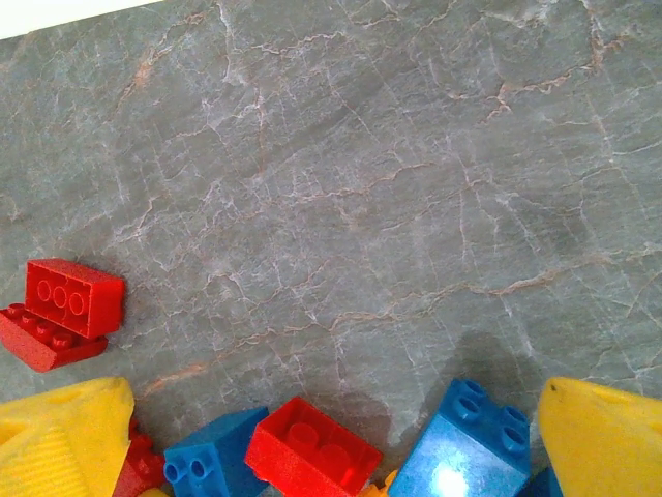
- Horizontally, is the gripper to the left or right of the blue brick at (545, 478) in the frame?
- left
- Does the blue lego at (470, 452) lie to the right of the claw here? (yes/no)
- yes
- For the gripper to avoid the blue lego at (470, 452), is the correct image-space direction down or up?
- up
